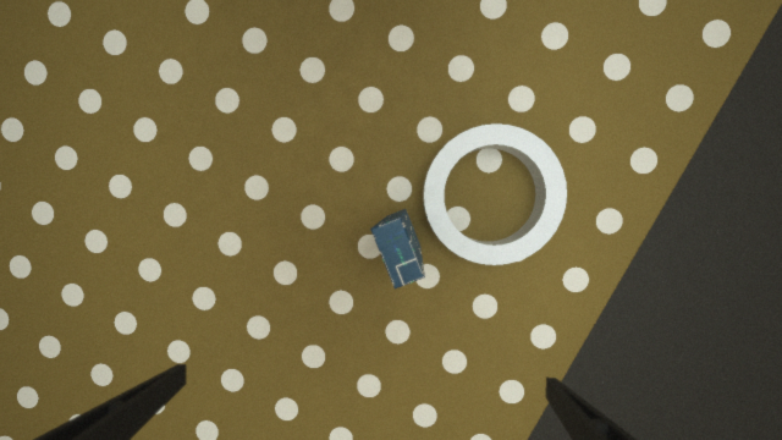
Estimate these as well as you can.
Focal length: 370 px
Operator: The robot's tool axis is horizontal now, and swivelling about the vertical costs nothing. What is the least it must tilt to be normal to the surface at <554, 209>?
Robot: about 90°
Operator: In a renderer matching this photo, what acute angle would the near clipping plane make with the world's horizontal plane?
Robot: about 5°
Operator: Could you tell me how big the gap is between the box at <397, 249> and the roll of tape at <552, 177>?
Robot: about 14 millimetres
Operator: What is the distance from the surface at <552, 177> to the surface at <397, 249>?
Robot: about 154 millimetres
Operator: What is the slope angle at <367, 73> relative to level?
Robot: about 0°
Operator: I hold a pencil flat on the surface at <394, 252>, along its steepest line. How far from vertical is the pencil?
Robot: about 90°
